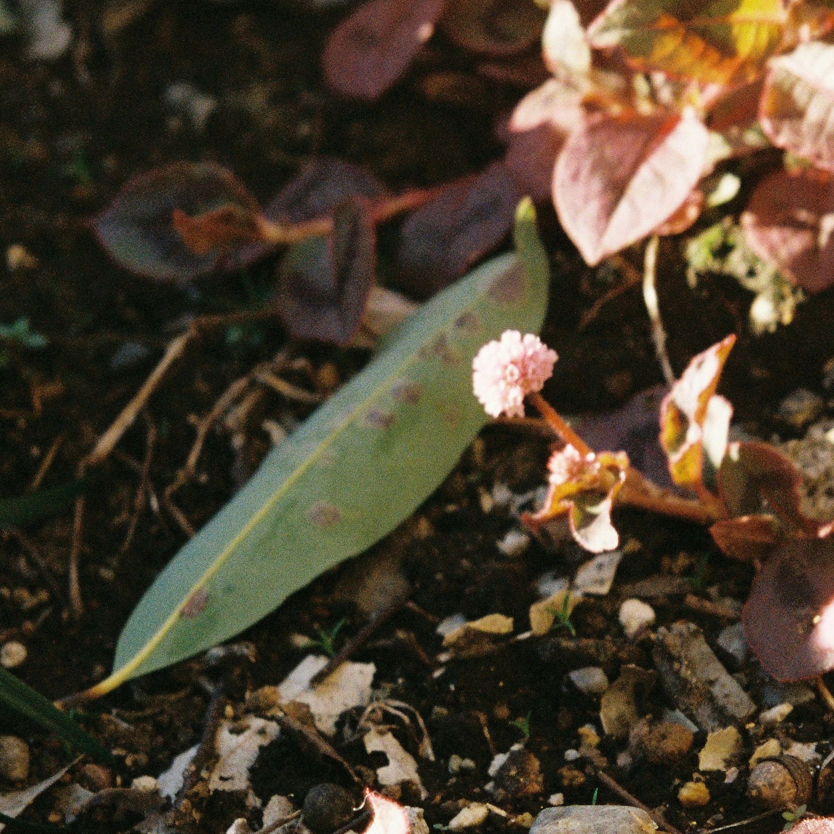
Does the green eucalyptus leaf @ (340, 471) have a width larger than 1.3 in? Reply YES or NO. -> NO
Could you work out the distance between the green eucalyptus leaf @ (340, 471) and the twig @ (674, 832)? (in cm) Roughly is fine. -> 6 cm
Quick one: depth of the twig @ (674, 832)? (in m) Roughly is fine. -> 0.24 m
